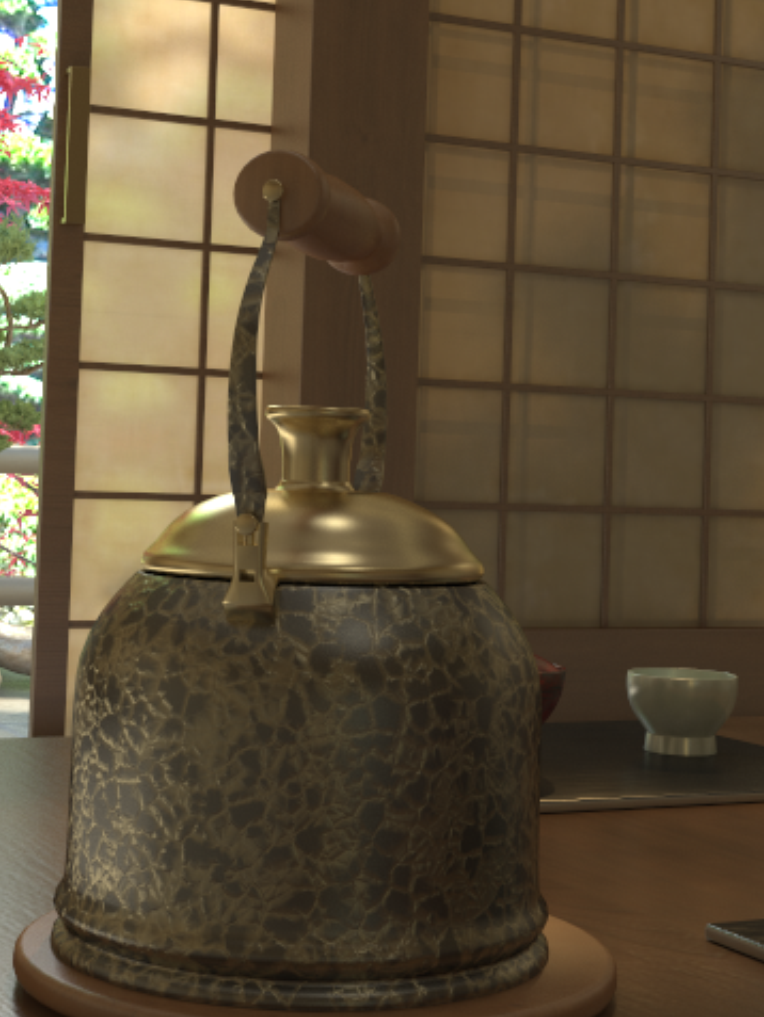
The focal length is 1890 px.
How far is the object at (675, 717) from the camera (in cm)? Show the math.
Edges: (628, 695), (736, 695)
True span ≈ 7.3 cm
Span in pixels = 736 - 628 = 108 px
Distance from the camera = focal length * true span / span in pixels = 1890 * 7.3 / 108 = 127.8 cm
